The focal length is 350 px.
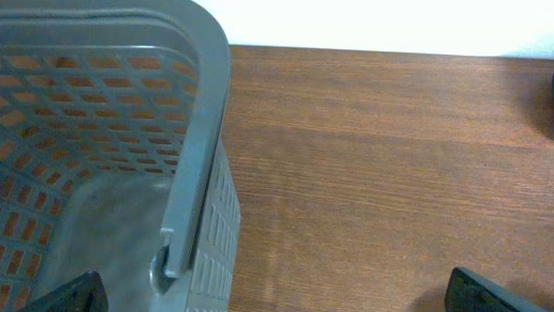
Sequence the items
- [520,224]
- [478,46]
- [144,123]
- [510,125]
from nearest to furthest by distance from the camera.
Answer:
[144,123]
[520,224]
[510,125]
[478,46]

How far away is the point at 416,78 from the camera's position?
1.706 feet

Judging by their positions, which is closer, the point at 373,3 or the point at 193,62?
the point at 193,62

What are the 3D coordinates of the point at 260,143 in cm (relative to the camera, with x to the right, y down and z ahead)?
(-2.3, -1.7, 50.3)

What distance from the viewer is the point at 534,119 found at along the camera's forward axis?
469 mm

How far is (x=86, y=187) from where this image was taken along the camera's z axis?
0.51 meters

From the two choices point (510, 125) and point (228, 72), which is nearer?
point (228, 72)

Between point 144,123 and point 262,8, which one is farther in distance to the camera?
point 262,8

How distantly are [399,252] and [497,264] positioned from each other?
0.11m

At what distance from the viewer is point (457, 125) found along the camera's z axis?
1.570 feet

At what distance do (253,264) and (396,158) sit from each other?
23.5cm

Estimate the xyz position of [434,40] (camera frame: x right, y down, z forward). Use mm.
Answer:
(235, -172, 518)

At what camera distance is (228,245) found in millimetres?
367

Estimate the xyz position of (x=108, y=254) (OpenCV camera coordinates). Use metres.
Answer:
(-0.227, 0.133, 0.461)

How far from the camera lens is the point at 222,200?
0.31m

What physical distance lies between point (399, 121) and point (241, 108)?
0.765ft

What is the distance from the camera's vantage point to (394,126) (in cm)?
49.0

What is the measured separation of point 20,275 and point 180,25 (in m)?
0.39

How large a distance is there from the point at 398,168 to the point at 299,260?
0.18 metres

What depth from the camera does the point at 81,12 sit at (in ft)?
0.85

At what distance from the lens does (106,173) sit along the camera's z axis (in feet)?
1.66

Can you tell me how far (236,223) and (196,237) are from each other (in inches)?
8.92

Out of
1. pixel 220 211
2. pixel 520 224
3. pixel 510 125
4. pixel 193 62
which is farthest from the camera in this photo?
pixel 510 125
